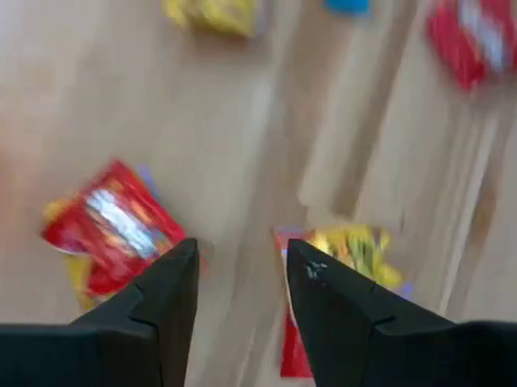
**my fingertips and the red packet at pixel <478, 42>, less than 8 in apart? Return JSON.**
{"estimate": false}

